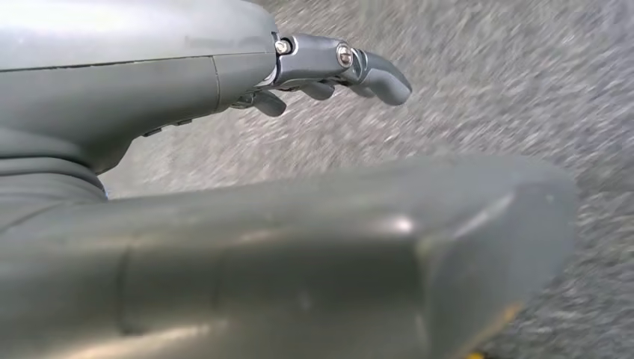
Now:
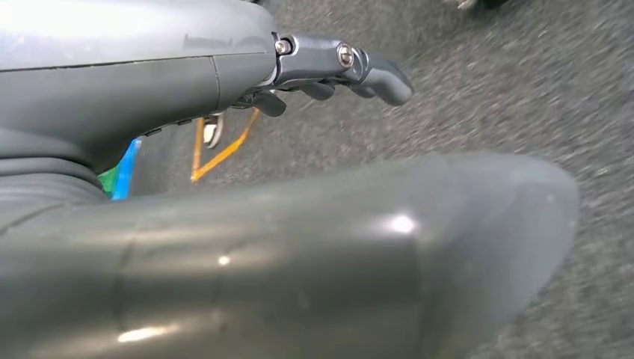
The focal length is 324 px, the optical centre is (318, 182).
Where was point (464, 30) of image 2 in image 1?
out of view
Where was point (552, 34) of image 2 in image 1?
out of view
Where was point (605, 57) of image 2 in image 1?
out of view
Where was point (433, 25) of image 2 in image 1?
out of view
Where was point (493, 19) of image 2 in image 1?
out of view
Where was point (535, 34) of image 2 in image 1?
out of view
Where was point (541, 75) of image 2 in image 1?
out of view
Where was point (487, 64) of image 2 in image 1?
out of view
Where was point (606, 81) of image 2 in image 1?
out of view
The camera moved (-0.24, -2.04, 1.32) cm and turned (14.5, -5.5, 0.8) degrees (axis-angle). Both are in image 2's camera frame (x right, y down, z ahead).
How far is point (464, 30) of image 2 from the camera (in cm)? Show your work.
Same point in image 1: out of view, so can't triangulate
Depth by eye ≈ 39.7 cm
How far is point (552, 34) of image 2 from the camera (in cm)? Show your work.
Same point in image 1: out of view, so can't triangulate
Depth by eye ≈ 33.0 cm
